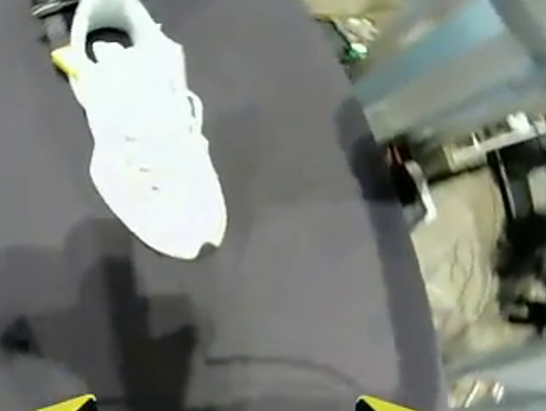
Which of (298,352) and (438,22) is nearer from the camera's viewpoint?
(298,352)

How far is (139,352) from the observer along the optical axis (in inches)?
12.54

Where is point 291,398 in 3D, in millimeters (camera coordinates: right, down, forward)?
(27, 225, 379)

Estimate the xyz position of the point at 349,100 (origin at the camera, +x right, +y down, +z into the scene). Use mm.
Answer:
(114, -157, 510)

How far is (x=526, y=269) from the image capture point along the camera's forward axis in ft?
5.464

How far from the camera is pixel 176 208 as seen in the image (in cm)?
29.7

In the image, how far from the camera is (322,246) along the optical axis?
43.6 centimetres

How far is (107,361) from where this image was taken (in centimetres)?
30.2

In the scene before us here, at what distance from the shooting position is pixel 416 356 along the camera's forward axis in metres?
0.477

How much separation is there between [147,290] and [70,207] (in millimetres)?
118

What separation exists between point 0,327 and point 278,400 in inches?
12.54

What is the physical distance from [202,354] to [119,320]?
9.5 cm

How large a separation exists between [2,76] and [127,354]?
0.350 m

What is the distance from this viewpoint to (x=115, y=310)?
12.52 inches

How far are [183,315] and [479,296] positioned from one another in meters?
1.971

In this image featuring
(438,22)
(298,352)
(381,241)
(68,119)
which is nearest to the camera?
(68,119)

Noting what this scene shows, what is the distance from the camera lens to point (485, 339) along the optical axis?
1774 millimetres

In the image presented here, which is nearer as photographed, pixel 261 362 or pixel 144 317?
pixel 144 317

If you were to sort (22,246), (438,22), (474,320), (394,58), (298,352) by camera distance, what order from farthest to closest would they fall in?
1. (474,320)
2. (394,58)
3. (438,22)
4. (298,352)
5. (22,246)

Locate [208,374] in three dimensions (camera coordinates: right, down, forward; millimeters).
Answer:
(-66, 178, 344)

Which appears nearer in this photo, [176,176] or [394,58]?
[176,176]

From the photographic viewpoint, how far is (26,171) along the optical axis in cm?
30.5

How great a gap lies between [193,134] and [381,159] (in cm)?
31.4
